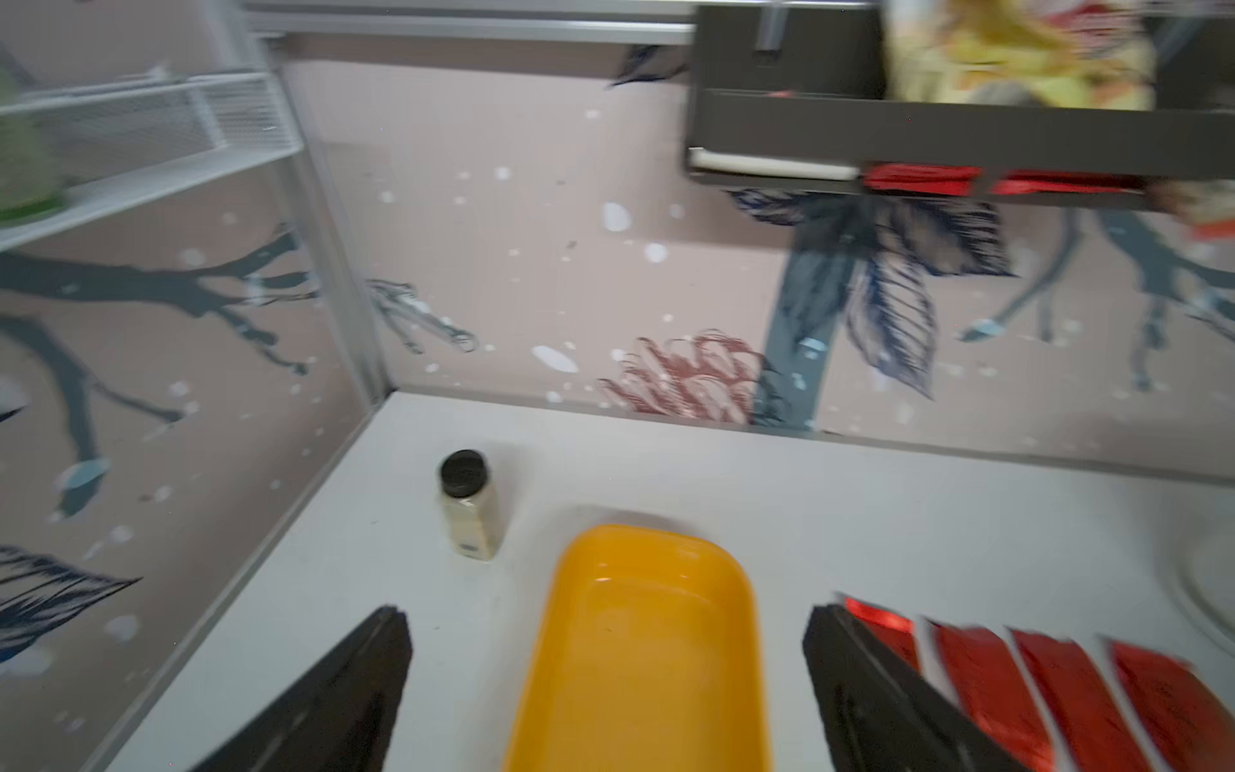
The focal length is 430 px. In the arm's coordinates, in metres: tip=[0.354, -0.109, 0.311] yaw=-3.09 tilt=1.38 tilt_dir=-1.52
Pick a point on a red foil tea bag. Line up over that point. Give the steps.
Red foil tea bag: pixel (889, 625)
Where the gripper would land: below the picture
Offset right in the picture ≈ 0.253 m
Offset up in the picture ≈ 0.132 m
Picture right, in the arm's axes = (cos(yaw), sin(yaw)) = (cos(-3.09), sin(-3.09)) = (-0.999, -0.052)
Picture up, in the arm's axes = (-sin(yaw), cos(yaw)) = (0.052, -0.999)
Move = offset right × picture right + offset up × picture up = 0.253 × (-0.999, -0.052) + 0.132 × (0.052, -0.999) = (-0.246, -0.145) m
Target = tip + move = (0.354, -0.109) + (-0.246, -0.145) = (0.108, -0.254) m
Length of the move = √((-0.246)² + (-0.145)²) = 0.286 m
Lined up to begin with (within 0.02 m)? 0.286 ≥ 0.02, so no
